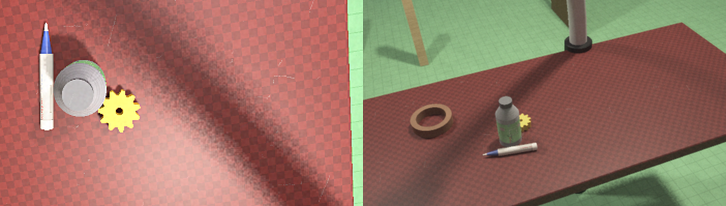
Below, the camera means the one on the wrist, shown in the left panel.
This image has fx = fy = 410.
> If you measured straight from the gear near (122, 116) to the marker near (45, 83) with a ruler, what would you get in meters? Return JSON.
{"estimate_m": 0.101}
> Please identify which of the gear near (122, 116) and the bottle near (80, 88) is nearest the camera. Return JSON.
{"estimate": "bottle"}
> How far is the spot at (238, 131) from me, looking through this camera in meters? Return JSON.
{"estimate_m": 0.541}
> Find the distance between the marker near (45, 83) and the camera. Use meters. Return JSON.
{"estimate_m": 0.470}
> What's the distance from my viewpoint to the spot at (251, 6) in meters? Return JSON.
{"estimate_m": 0.520}
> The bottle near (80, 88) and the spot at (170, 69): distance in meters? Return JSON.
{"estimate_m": 0.161}
